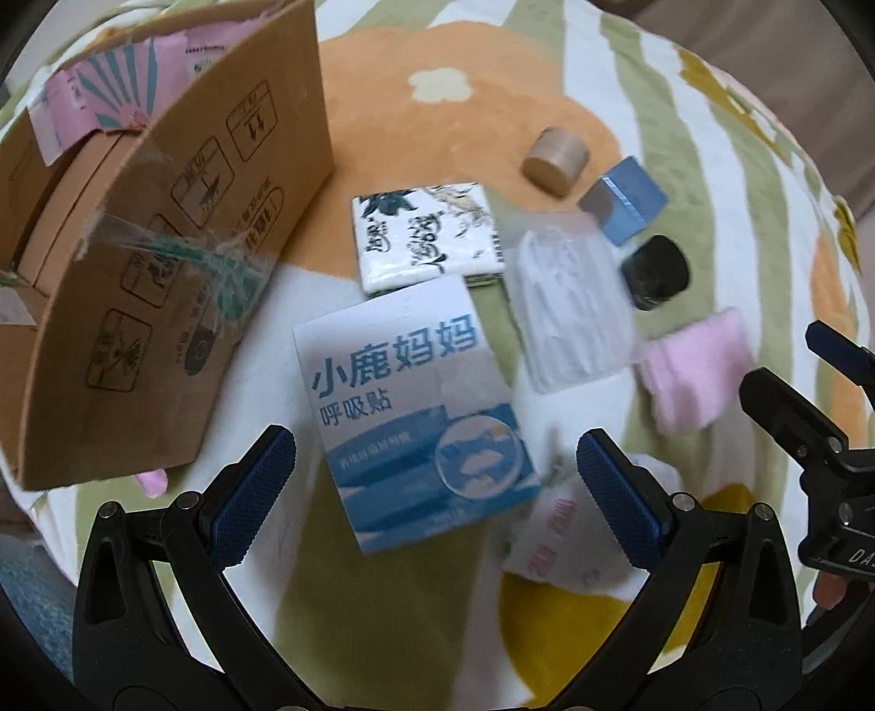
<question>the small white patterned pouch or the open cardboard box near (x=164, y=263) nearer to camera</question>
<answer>the open cardboard box</answer>
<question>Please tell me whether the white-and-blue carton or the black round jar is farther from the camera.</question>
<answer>the black round jar</answer>
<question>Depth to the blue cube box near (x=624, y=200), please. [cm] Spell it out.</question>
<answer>fifteen centimetres</answer>
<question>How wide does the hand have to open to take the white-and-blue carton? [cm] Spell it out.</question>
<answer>six centimetres</answer>
